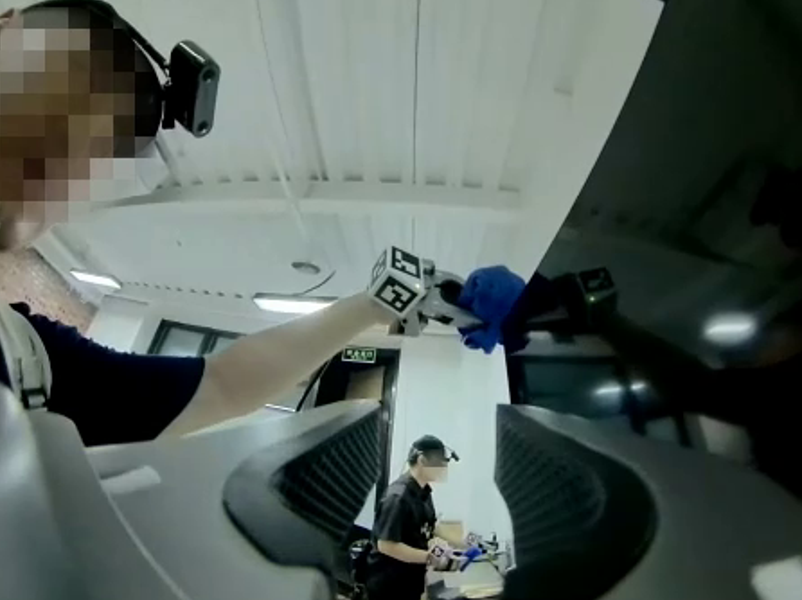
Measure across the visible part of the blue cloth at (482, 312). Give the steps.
Actual size ≈ 14.4 cm
Endpoints: (469, 348), (501, 266)
Size in pixels = sqrt((501 - 469)^2 + (348 - 266)^2) = 88 px
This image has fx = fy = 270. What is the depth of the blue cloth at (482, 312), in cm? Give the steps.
Depth = focal length * actual size / size in pixels = 270 * 14.4 / 88 = 44.2 cm
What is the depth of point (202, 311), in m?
2.827
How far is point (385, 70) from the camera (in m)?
1.094
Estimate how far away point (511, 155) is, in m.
1.454
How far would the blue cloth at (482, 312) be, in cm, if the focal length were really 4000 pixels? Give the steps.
Depth = focal length * actual size / size in pixels = 4000 * 14.4 / 88 = 654.5 cm
